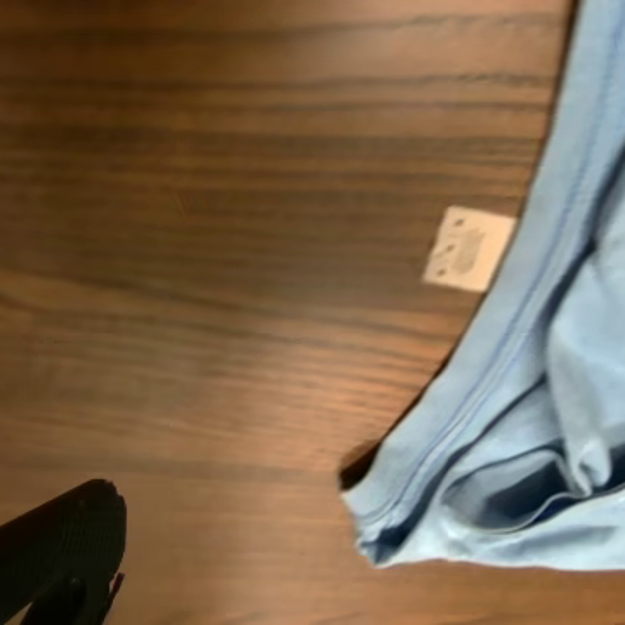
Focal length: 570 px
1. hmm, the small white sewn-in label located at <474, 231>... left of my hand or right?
right
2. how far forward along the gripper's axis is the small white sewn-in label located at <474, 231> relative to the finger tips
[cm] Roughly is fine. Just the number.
10
